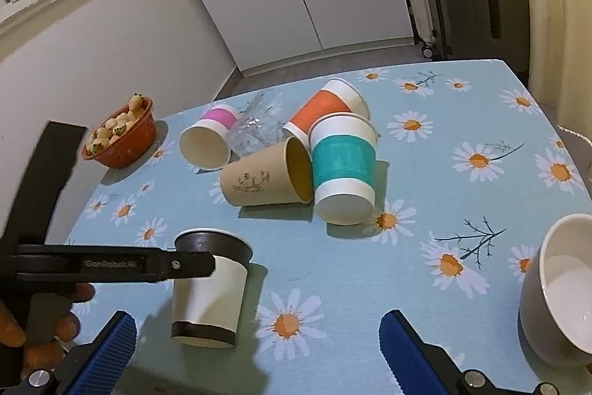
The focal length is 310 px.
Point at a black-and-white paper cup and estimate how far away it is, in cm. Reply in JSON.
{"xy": [207, 306], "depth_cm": 23.9}
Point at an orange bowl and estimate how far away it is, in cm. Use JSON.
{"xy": [137, 141], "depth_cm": 55.0}
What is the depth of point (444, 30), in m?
0.814
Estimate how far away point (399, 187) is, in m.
0.290
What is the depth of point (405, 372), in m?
0.086
